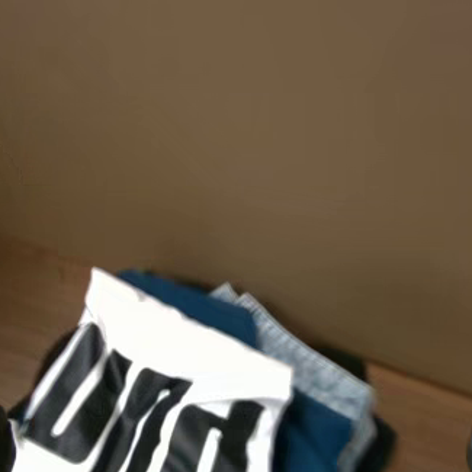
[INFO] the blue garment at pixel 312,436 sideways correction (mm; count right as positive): +50
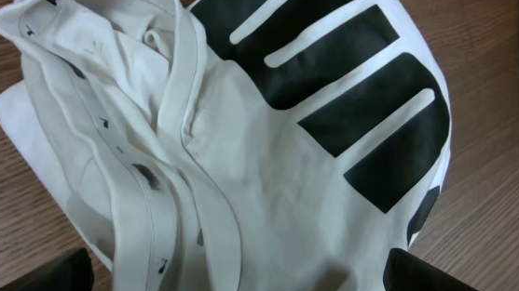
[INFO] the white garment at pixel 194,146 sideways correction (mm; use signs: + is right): -19
